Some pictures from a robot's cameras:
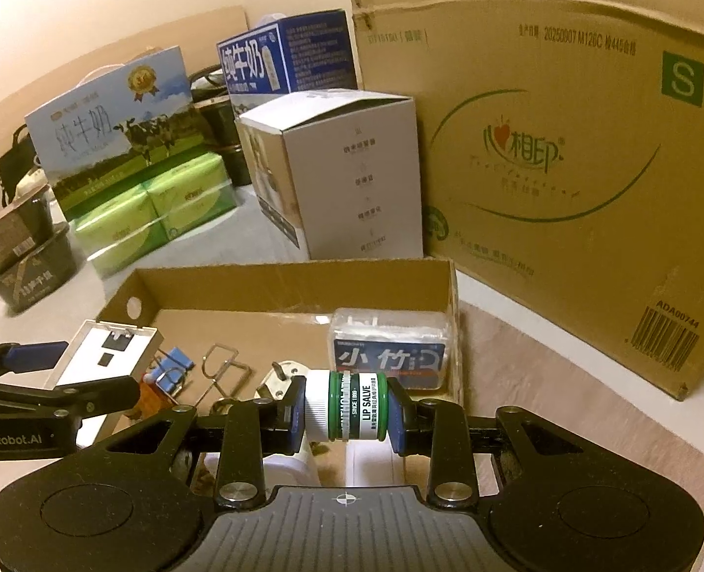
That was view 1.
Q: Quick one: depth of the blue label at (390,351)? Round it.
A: 0.24m
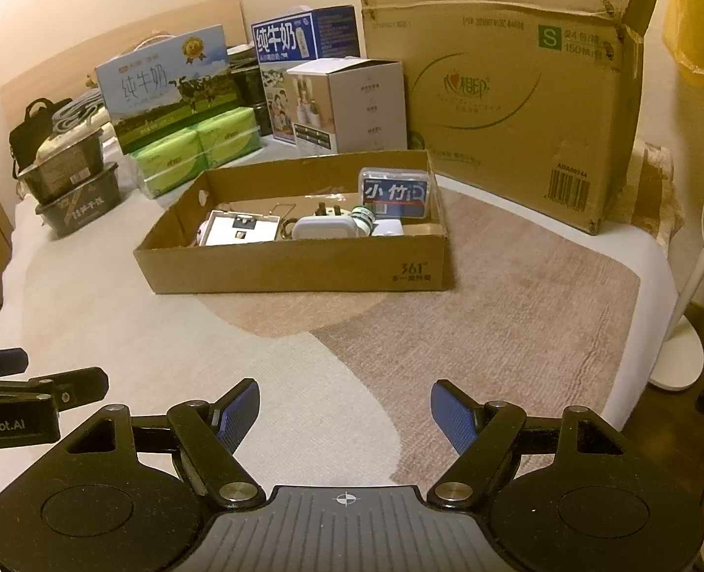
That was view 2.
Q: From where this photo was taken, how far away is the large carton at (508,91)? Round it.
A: 0.37m
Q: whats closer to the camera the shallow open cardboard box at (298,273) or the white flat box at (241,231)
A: The shallow open cardboard box
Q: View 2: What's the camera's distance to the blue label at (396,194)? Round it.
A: 0.41m
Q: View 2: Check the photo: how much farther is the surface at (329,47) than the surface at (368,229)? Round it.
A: 0.11m
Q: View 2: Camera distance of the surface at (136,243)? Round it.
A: 0.50m
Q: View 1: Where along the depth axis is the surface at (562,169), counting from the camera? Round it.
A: 0.22m
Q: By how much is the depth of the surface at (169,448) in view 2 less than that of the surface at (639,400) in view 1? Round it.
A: 0.14m
